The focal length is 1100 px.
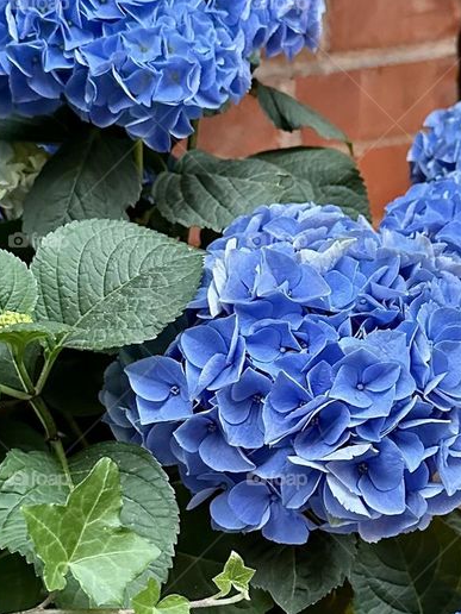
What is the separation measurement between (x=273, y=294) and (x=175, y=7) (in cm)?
21

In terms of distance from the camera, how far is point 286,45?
0.82 meters

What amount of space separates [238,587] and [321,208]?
0.22 metres

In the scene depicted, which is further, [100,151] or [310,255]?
[100,151]

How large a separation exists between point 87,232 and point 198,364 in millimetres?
128

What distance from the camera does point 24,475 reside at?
0.61 m

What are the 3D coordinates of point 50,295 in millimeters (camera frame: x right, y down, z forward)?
(-105, -6, 653)

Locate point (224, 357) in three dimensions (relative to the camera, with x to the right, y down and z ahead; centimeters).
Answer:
(0, 3, 57)

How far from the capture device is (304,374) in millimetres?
559

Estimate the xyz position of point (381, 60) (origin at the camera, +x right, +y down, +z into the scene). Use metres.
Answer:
(0.17, -0.27, 1.26)

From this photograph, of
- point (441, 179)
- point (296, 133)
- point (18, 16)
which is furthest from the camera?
point (296, 133)

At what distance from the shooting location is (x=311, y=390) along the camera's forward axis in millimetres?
555

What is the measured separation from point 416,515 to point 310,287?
133 millimetres

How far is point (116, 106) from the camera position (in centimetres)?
69

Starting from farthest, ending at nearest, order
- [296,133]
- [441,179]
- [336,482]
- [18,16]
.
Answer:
[296,133] > [441,179] > [18,16] > [336,482]

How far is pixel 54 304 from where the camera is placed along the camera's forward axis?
65 centimetres

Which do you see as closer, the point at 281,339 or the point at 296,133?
the point at 281,339

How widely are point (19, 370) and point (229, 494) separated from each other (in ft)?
0.45

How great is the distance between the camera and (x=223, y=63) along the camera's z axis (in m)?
0.70

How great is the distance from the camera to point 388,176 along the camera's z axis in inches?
52.2

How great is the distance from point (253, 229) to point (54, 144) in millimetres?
238

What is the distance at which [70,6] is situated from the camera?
677mm

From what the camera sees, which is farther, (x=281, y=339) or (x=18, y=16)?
(x=18, y=16)
